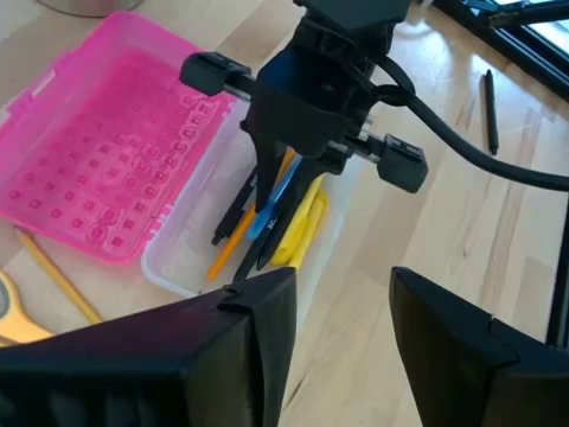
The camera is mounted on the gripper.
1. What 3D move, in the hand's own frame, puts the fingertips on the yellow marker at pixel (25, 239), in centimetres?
21.5 centimetres to the left; 5.8 centimetres down; 16.6 centimetres forward
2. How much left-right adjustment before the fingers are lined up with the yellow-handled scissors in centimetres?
20.6 centimetres to the left
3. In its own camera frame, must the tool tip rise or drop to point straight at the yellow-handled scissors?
down
